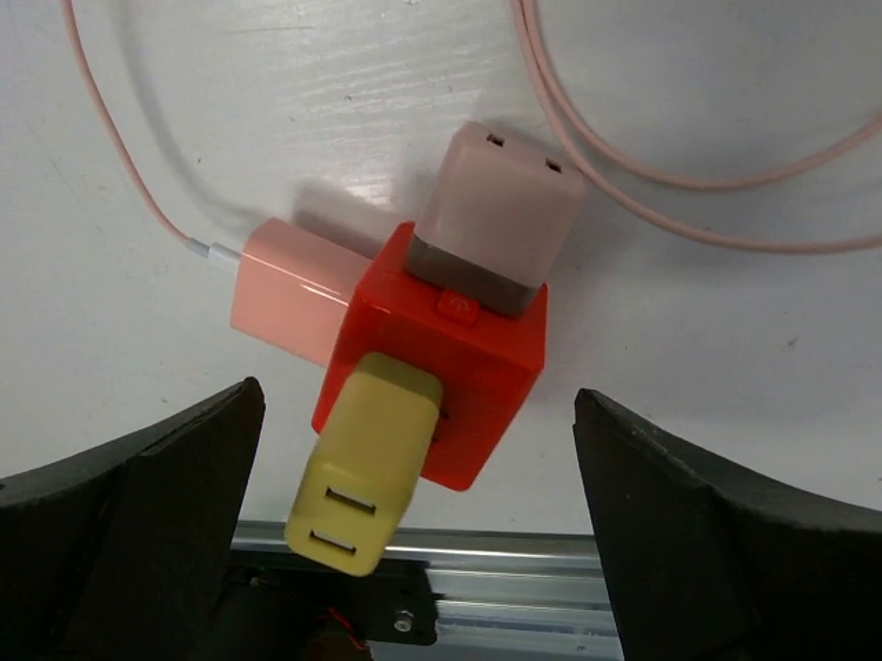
<question>From the camera's spot, on which side of the yellow adapter @ 361,468 should I tell someone to look for the pinkish-grey adapter @ 496,218, left or right?
Options: left | right</question>
<answer>right</answer>
<question>If a card slides sideways across the lens and the pinkish-grey adapter @ 496,218 is still visible after the yellow adapter @ 361,468 is hidden, which side did the card come from, right or left?
Options: right | left</question>
<answer>left</answer>
<question>If this image loads line by line from the top down, which of the orange-red block @ 469,361 or the pinkish-grey adapter @ 496,218 appears on screen first?
Options: the pinkish-grey adapter | the orange-red block</question>
<answer>the pinkish-grey adapter</answer>
